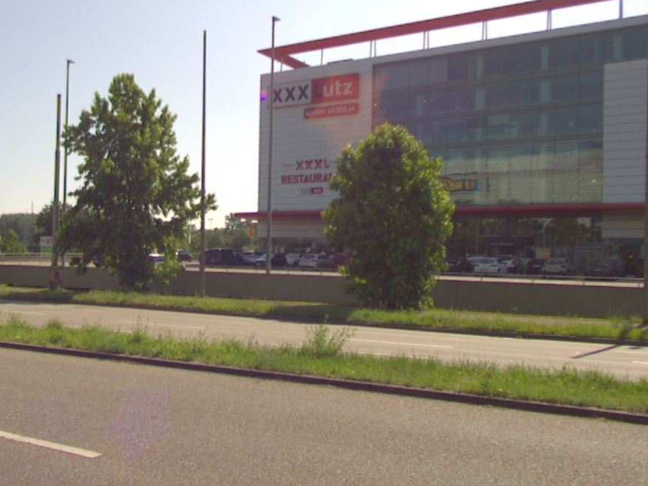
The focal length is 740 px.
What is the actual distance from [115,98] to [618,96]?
60692mm

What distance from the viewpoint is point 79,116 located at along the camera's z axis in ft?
111

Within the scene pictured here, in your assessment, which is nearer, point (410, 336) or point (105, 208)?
point (410, 336)

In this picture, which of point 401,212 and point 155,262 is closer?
point 401,212

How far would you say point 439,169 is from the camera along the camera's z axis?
96.2 ft

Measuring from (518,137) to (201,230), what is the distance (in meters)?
60.5

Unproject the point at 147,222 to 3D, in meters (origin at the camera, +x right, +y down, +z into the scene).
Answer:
(-8.70, -0.99, 35.96)

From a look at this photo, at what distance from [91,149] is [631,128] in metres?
62.6

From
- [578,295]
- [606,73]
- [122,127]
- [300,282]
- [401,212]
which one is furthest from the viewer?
[606,73]

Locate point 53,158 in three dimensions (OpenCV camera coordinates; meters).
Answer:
(-13.41, -4.13, 35.32)

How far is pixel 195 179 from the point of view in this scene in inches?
1392

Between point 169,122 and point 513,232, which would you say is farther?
point 513,232

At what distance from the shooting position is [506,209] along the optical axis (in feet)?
262

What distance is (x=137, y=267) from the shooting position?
34.1m

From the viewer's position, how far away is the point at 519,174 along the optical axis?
85307mm

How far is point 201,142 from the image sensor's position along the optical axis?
31.7m

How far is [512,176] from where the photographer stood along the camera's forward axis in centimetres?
8595

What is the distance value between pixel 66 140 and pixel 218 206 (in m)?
7.91

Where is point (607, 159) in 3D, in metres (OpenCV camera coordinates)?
(27.29, -8.09, 81.70)

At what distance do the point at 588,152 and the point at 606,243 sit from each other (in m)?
11.5

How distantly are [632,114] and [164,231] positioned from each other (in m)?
60.3

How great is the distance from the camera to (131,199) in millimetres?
33520

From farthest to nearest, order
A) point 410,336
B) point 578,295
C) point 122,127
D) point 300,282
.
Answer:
point 300,282
point 122,127
point 578,295
point 410,336
